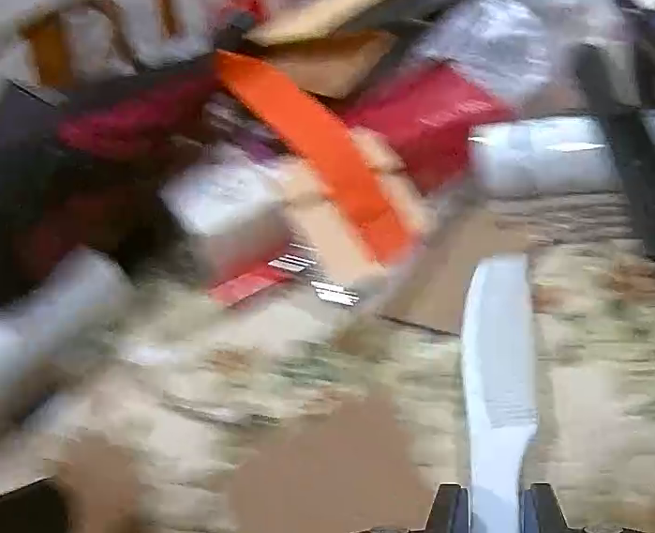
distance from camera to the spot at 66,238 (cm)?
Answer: 31.9
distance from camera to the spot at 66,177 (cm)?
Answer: 31.8
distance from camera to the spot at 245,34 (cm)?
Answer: 40.0
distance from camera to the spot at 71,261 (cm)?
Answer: 32.6
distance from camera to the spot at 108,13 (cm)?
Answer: 130.3
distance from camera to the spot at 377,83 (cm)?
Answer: 37.5
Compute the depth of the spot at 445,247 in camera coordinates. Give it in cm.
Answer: 29.3
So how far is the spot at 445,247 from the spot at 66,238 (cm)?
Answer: 17.7
